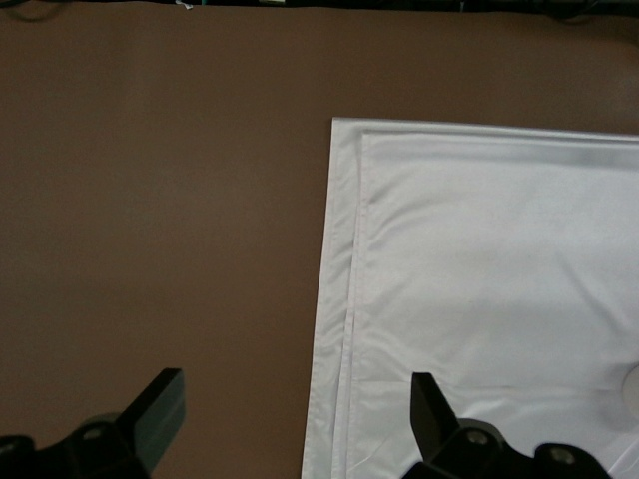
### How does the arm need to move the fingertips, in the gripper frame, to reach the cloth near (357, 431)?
61 millimetres right, 243 millimetres down, 373 millimetres forward

